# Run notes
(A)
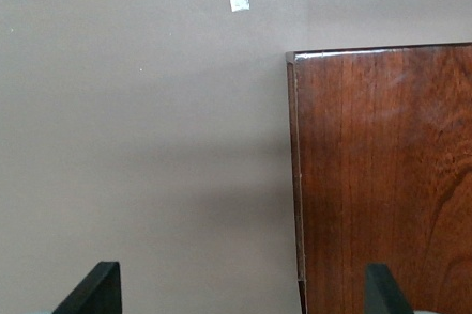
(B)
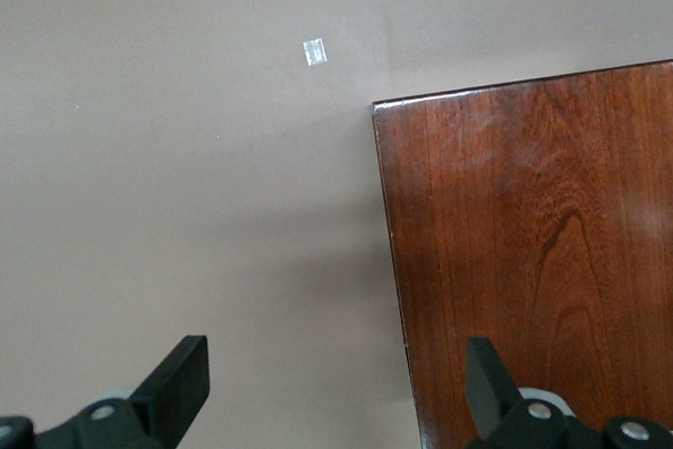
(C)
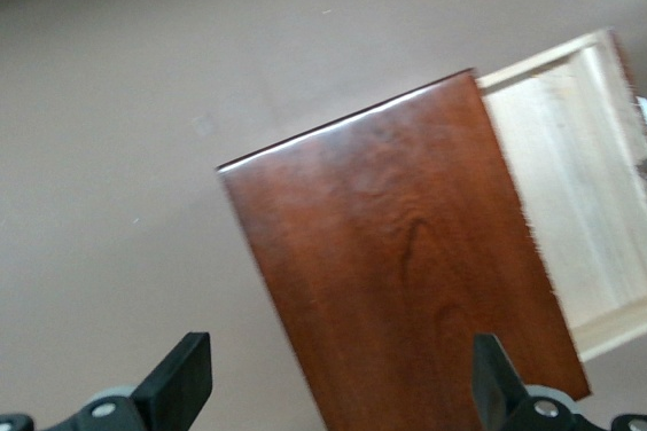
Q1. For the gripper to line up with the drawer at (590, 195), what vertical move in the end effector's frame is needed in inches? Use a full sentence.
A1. The up/down offset of the drawer at (590, 195) from the tool axis, in the tool frame, is 0.4 inches up.

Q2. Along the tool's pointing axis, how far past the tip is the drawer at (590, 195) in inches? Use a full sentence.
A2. Along the tool axis, the drawer at (590, 195) sits beyond the tool tip by 13.9 inches.

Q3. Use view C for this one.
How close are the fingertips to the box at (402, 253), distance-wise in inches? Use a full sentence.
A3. Distance from the claw tips to the box at (402, 253) is estimated at 10.2 inches.

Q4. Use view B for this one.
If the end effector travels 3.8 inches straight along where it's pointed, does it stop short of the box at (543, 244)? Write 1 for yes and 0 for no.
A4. 1

